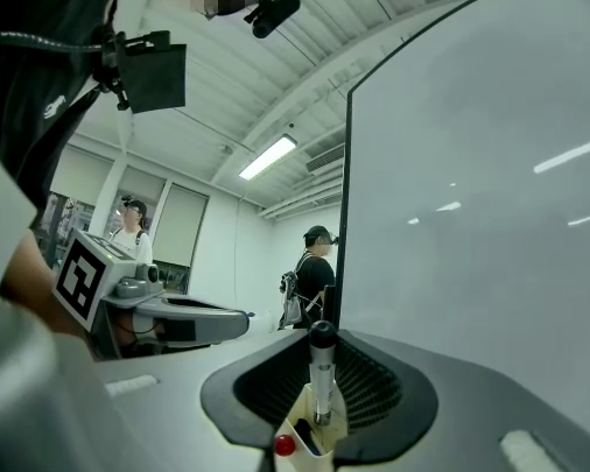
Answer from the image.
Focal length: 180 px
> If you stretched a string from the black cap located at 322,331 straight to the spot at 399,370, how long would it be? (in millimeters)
54
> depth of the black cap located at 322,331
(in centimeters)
9.7
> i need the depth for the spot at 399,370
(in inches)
1.9
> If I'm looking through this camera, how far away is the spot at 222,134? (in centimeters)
205.4
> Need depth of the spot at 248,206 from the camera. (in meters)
4.027
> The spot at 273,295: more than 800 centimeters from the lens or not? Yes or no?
no
